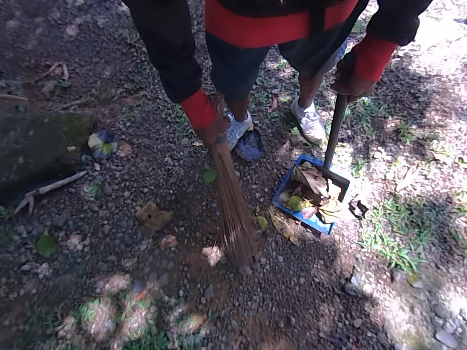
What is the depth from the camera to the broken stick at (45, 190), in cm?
101.7
